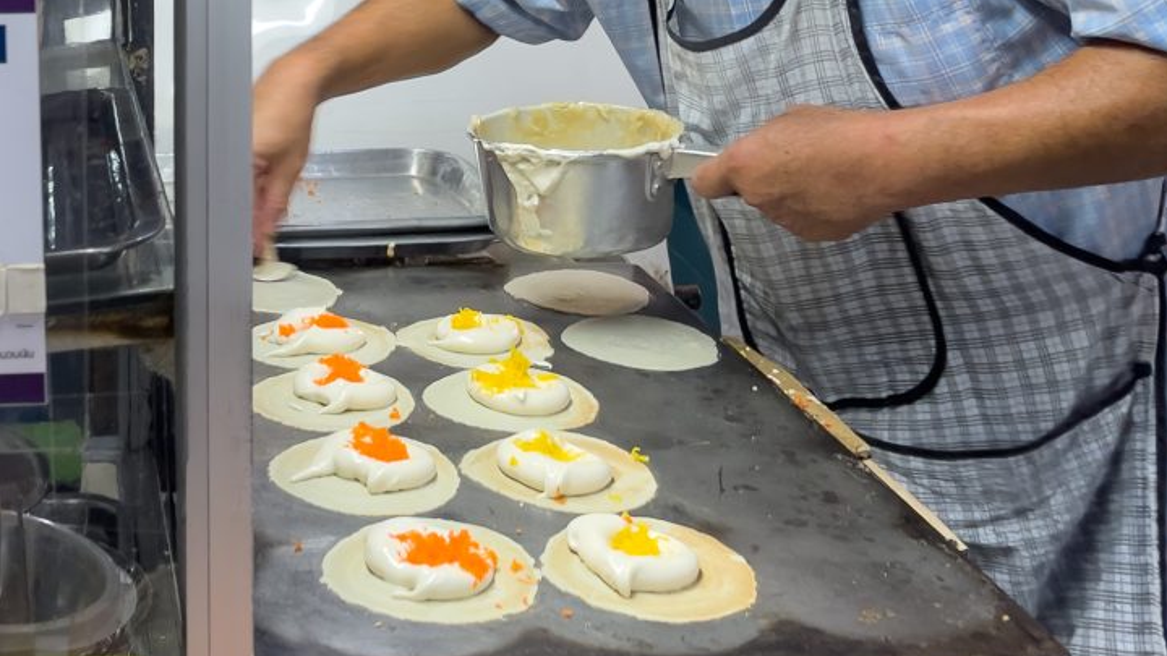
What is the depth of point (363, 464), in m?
1.746
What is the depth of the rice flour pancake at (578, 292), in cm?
244.9
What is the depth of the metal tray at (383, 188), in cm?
287.7
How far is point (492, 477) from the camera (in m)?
1.776
